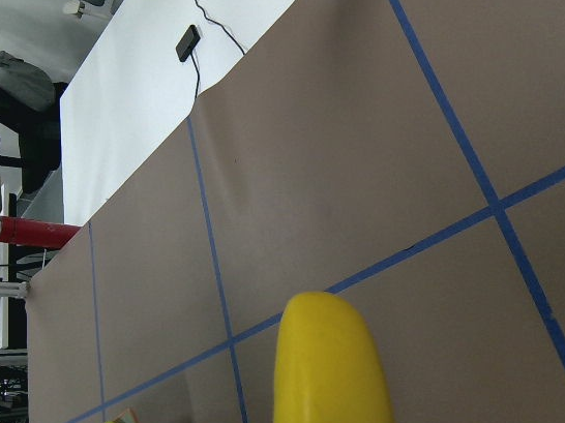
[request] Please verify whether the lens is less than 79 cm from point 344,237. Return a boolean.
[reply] True
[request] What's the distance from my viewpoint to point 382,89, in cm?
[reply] Looks like 54.1 cm.
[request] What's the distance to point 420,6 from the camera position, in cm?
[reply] Its depth is about 51.9 cm.
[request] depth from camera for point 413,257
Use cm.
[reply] I'd say 47.9 cm.
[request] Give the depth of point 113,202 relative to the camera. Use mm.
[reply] The depth is 993 mm.
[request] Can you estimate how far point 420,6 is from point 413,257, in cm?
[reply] Approximately 27.2 cm.
